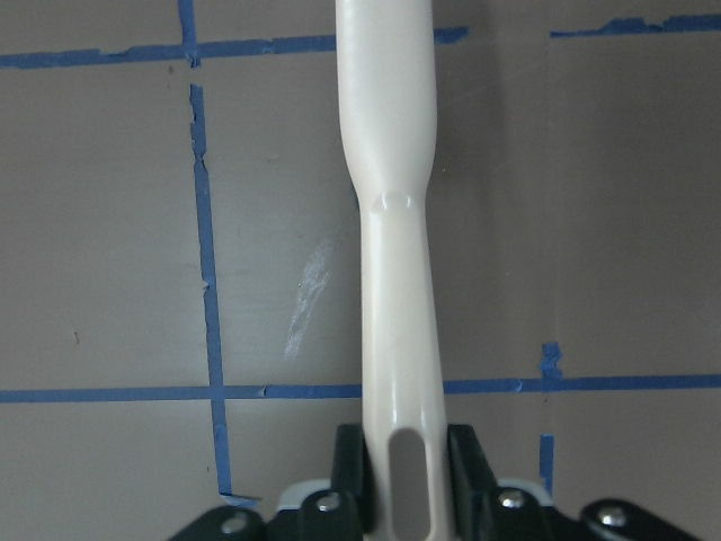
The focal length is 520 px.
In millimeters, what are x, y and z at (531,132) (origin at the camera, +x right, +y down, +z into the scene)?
(112, -93, 348)

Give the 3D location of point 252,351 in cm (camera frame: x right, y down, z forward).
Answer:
(-8.1, 5.7, 38.0)

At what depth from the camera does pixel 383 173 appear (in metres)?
0.187

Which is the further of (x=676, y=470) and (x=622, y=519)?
(x=676, y=470)

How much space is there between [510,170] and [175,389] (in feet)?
0.941

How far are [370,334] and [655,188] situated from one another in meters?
0.276

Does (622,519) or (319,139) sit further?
(319,139)

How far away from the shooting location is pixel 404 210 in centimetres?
18.2

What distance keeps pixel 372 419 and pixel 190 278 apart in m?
0.255

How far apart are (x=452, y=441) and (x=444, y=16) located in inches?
11.39

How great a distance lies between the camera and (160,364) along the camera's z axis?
385 mm

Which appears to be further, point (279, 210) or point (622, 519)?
point (279, 210)

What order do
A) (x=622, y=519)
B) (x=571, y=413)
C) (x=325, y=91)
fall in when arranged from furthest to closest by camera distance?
(x=571, y=413) → (x=325, y=91) → (x=622, y=519)

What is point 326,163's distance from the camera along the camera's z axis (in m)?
0.358

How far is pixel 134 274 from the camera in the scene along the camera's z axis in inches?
14.77

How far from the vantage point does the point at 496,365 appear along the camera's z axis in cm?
37.4

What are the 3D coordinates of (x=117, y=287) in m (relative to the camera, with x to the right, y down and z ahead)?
(-0.178, 0.011, 0.377)

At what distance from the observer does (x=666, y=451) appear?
0.378 metres

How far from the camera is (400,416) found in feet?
0.505

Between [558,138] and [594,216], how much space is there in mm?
59

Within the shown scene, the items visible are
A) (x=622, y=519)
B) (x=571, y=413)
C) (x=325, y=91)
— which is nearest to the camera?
(x=622, y=519)

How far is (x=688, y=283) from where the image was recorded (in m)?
0.359

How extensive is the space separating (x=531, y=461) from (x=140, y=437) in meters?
0.292
